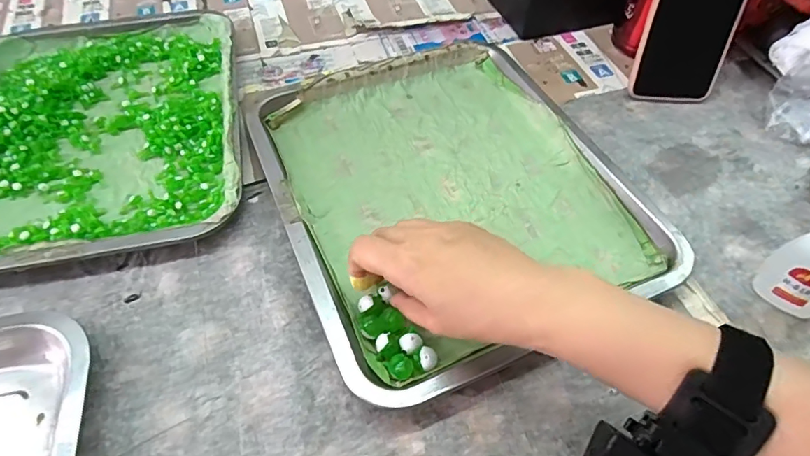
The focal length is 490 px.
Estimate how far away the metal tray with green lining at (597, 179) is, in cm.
39.6
